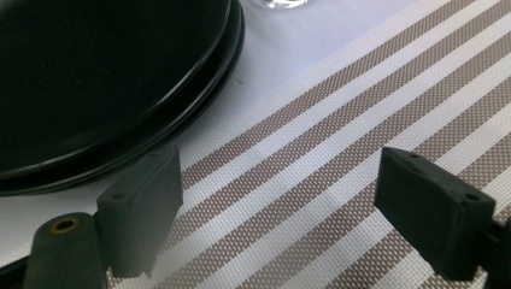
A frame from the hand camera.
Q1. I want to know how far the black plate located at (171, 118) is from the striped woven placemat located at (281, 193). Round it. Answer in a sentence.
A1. The real-world distance between the black plate located at (171, 118) and the striped woven placemat located at (281, 193) is approximately 7 centimeters.

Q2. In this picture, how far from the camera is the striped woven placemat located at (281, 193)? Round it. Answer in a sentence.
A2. From where the picture was taken, the striped woven placemat located at (281, 193) is about 14 centimeters away.

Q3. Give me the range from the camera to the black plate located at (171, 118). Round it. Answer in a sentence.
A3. The scene depth at the black plate located at (171, 118) is 13 centimeters.

